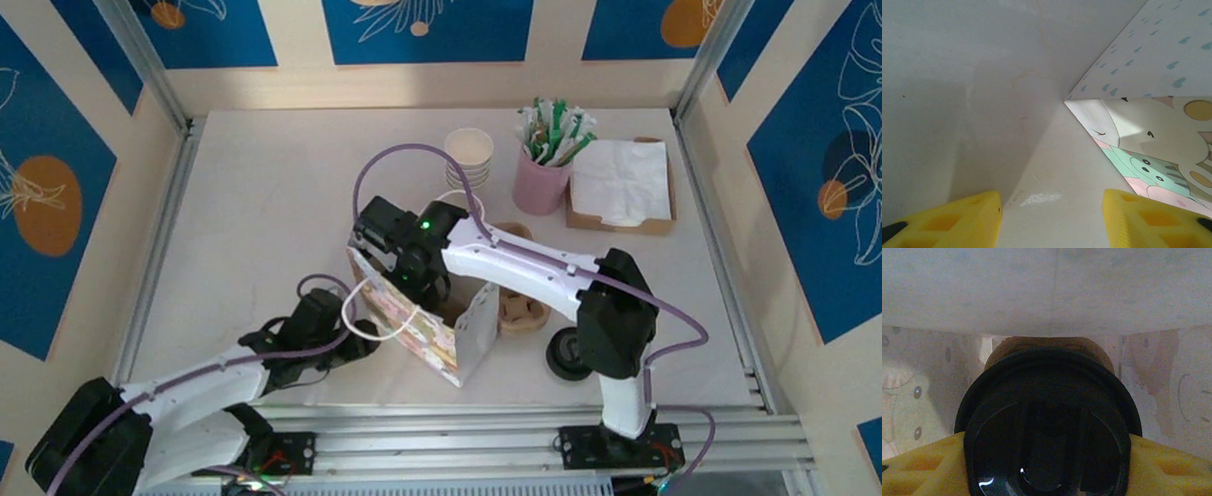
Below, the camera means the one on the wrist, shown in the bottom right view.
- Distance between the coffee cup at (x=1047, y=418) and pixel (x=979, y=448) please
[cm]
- My estimate is 2.7 centimetres.
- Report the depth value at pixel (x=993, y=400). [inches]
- Roughly 2.8 inches.
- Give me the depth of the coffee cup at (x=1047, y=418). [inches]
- Somewhere near 2.8 inches.
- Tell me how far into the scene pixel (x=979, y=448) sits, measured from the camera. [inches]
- Depth: 2.9 inches.
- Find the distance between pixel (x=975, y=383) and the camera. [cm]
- 8.5 centimetres.
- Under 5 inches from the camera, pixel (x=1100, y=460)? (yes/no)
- yes
